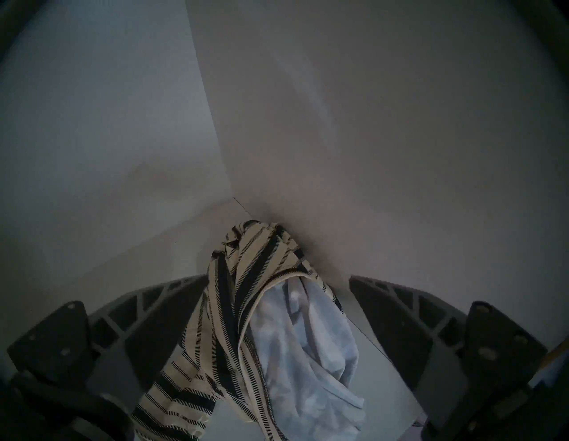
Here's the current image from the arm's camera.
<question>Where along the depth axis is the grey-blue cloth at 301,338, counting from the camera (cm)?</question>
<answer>Its depth is about 22 cm.</answer>
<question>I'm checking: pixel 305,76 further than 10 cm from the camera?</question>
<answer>Yes</answer>
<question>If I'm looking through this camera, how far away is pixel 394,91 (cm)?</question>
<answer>Roughly 12 cm.</answer>
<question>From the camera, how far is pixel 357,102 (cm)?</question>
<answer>14 cm.</answer>
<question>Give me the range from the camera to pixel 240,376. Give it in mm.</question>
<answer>Roughly 206 mm from the viewpoint.</answer>
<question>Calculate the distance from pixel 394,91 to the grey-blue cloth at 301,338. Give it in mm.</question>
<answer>I get 233 mm.</answer>
